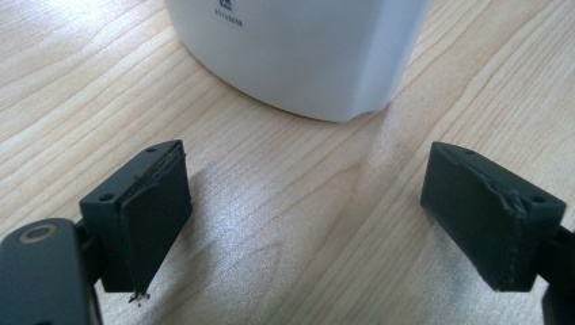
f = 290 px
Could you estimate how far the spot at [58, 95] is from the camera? 11.8 centimetres
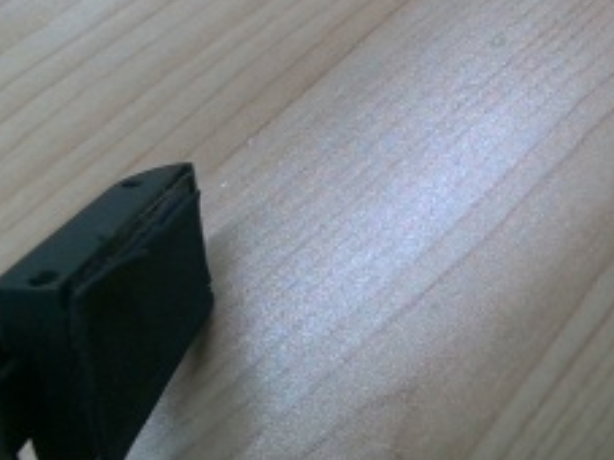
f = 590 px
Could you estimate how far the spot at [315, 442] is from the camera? 9.4 centimetres
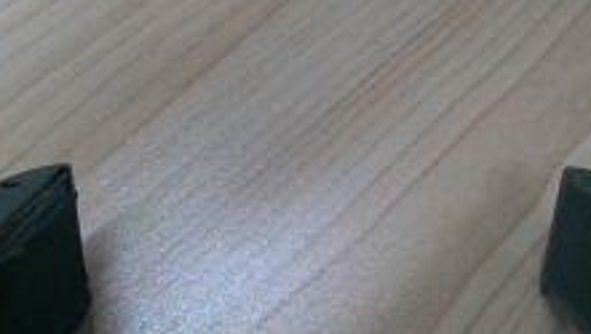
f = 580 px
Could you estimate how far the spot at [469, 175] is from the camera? 11.4 centimetres
